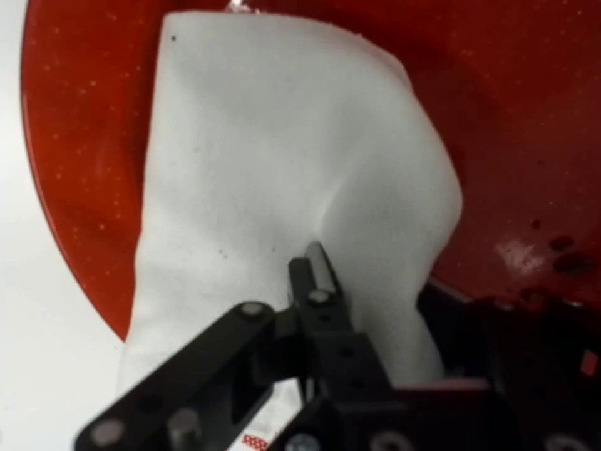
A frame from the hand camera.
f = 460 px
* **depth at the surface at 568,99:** 6.5 inches
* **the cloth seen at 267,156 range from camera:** 6.3 inches
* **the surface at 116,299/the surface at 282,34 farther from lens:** the surface at 116,299
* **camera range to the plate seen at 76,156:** 6.5 inches
